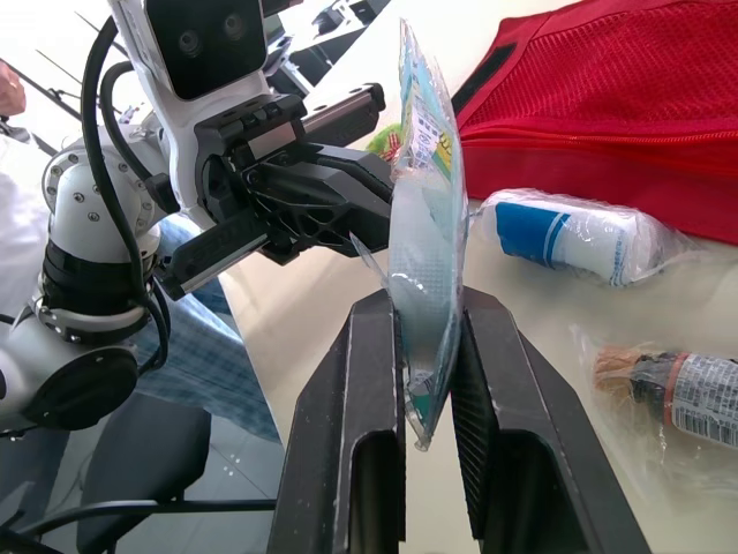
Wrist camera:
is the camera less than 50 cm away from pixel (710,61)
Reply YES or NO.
YES
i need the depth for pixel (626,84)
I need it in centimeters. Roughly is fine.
about 25 cm
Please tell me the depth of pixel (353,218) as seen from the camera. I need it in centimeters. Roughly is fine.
about 13 cm
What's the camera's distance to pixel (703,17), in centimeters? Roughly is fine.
about 24 cm
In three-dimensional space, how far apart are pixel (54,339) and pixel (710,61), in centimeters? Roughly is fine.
about 40 cm
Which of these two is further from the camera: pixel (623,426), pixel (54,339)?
pixel (54,339)
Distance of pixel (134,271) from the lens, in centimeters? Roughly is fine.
about 27 cm
